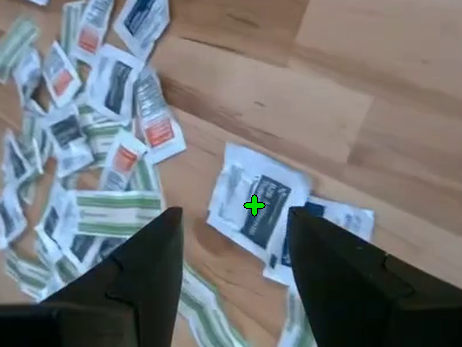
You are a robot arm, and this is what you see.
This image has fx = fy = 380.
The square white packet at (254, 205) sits 214 mm from the camera.
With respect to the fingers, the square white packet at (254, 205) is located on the right.
